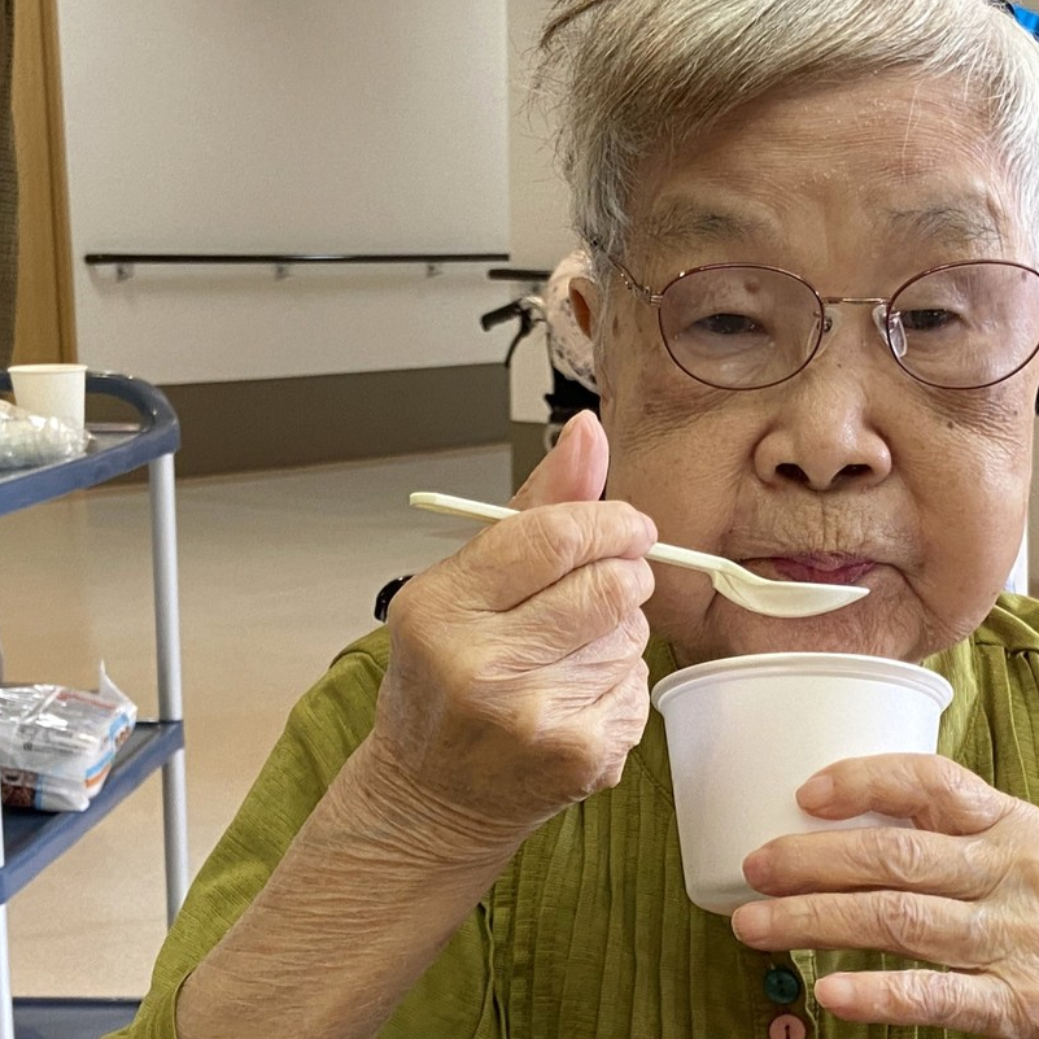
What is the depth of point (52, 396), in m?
2.381
